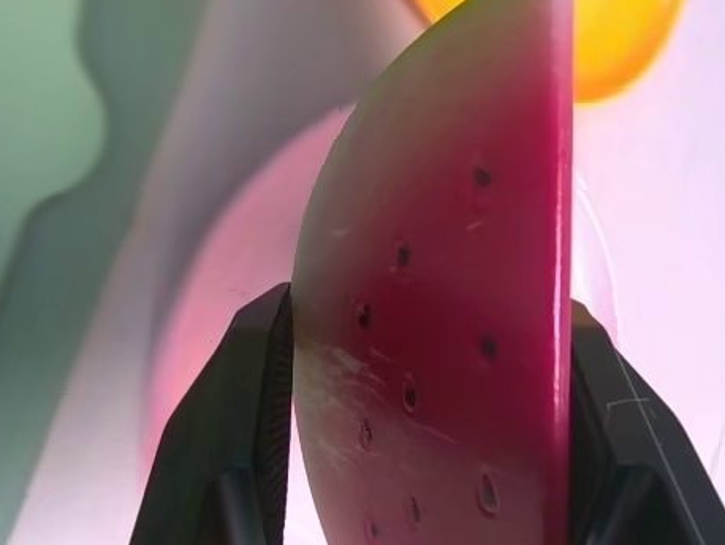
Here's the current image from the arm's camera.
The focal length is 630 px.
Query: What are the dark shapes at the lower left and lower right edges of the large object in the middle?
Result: The gripper's fingers
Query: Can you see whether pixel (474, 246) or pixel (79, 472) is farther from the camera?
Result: pixel (79, 472)
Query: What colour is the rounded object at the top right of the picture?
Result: Orange-yellow
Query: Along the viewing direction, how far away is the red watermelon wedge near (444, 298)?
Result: about 8.9 cm
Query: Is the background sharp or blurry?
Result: Blurry
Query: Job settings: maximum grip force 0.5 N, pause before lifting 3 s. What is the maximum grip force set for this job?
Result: The maximum grip force is 0.5 N.
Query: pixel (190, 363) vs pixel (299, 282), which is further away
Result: pixel (190, 363)
